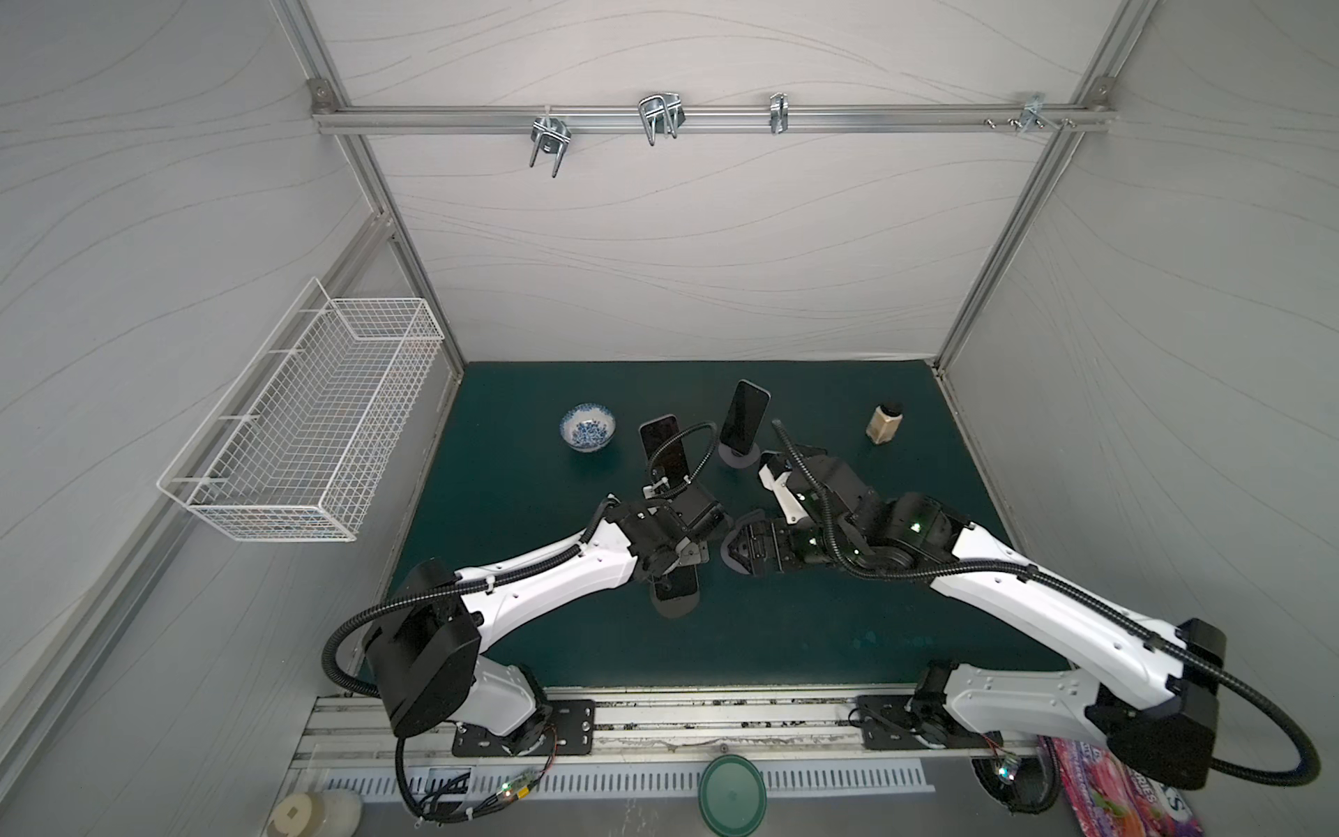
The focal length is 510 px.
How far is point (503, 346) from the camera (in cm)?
123.1
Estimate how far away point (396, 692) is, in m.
0.426
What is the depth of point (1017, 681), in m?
0.576
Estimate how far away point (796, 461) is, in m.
0.529
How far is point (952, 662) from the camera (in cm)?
67.1
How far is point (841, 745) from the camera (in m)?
0.745
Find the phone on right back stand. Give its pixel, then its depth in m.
(747, 407), 1.101 m
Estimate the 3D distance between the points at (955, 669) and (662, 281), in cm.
86.1
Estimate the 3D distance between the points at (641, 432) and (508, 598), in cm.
45.2
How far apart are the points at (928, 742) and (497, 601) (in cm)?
66.1
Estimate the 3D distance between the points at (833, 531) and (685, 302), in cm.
72.2
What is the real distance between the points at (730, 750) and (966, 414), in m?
0.908
